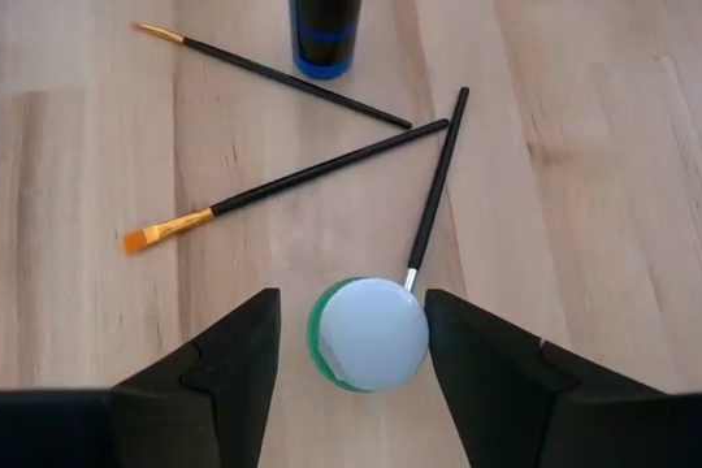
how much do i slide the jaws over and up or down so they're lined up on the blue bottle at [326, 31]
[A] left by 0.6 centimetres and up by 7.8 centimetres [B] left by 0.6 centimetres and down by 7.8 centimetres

A

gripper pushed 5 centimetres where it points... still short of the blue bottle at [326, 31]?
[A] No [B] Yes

B

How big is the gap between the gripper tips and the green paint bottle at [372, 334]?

1.4 centimetres

